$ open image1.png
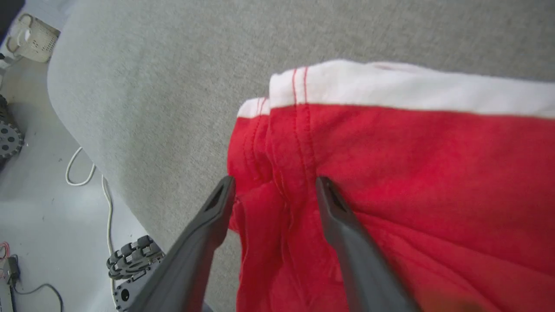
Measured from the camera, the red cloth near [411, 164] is 9.8cm away.
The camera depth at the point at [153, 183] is 17.5cm.
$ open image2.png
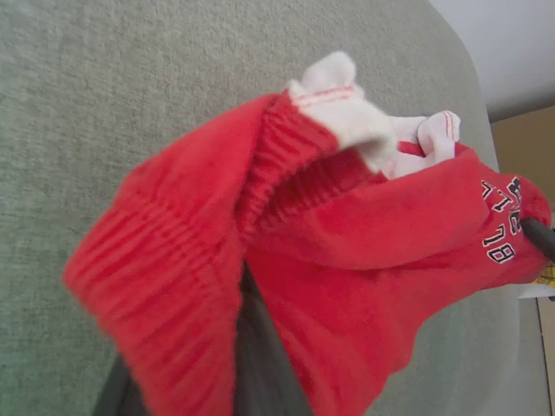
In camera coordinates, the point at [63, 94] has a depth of 10.3cm.
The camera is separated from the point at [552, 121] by 94.0cm.
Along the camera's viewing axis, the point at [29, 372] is 9.5cm out.
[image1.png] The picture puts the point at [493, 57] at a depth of 9.6cm.
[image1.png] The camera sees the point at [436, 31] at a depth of 10.7cm.
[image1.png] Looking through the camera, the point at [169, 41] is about 18.4cm away.
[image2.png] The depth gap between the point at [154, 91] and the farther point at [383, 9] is 14.1cm.
